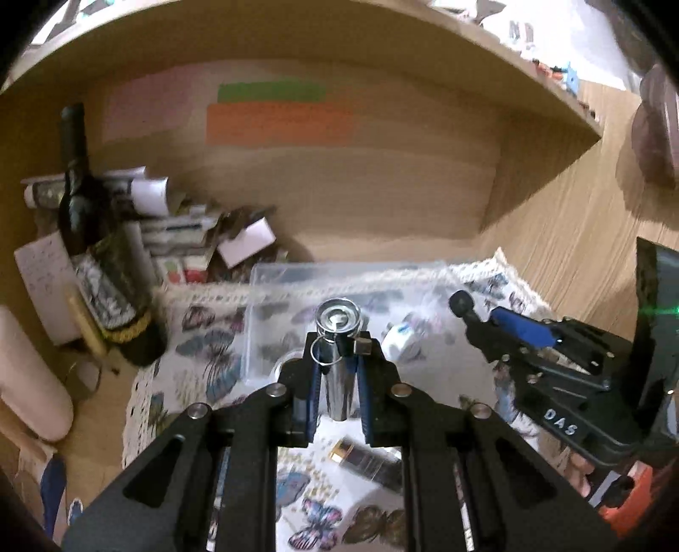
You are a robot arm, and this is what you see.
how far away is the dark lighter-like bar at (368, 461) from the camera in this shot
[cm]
18.8 centimeters
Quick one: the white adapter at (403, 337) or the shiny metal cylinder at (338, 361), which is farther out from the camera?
the white adapter
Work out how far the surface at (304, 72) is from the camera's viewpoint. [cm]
27.2 centimeters
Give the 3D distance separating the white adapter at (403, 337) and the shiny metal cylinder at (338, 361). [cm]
18.4 centimeters
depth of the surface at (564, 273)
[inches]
12.3 inches
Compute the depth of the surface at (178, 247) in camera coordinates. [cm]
25.1 centimeters
